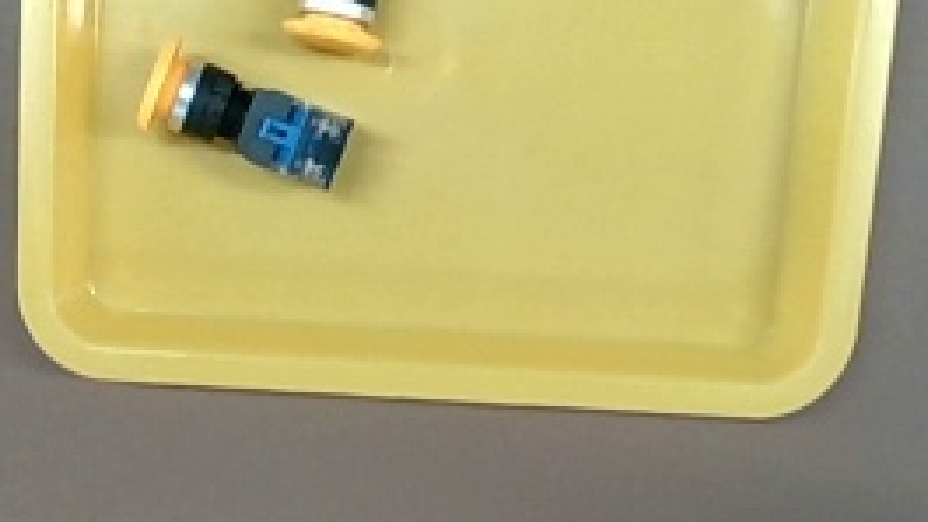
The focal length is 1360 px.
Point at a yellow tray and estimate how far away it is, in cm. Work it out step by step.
Location: (604, 187)
Endpoints: (23, 26), (887, 69)
Apparent size = sqrt((887 - 23)**2 + (69 - 26)**2) = 865 px
True size ~ 33.4 cm
Depth = focal length * true size / apparent size = 1360 * 33.4 / 865 = 52.5 cm
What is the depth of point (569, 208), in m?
0.55
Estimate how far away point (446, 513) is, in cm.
57.5
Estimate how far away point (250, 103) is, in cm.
52.3
